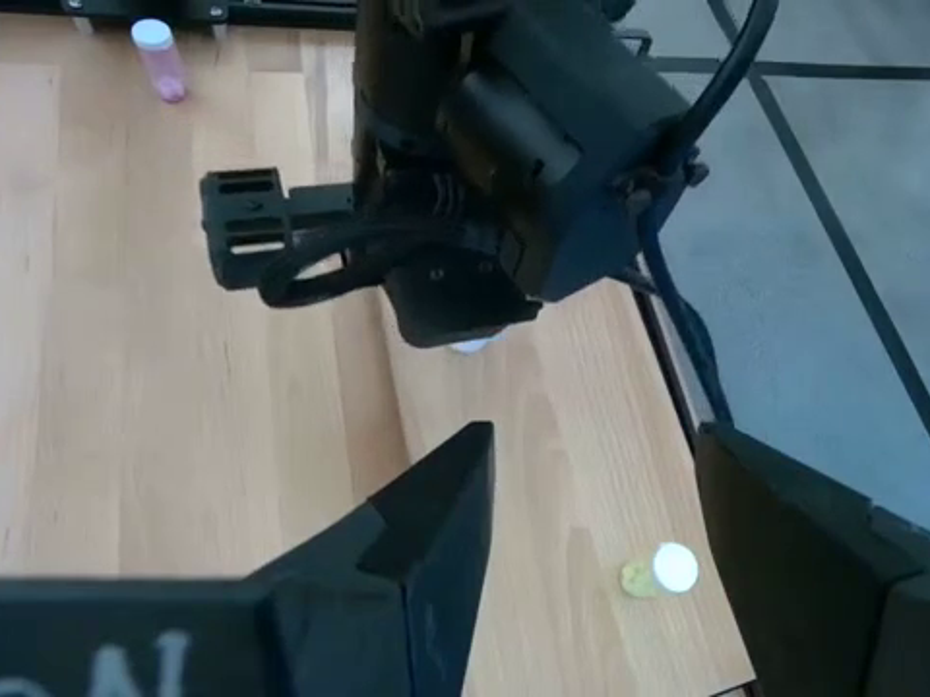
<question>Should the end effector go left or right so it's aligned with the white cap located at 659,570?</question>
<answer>right</answer>
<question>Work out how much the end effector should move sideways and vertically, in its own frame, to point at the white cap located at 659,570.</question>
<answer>right 6.2 cm, down 18.6 cm</answer>
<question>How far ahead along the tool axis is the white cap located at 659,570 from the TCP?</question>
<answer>18.3 cm</answer>
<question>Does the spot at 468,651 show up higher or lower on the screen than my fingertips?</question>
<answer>lower</answer>
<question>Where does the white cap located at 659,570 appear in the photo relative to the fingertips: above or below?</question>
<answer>below</answer>
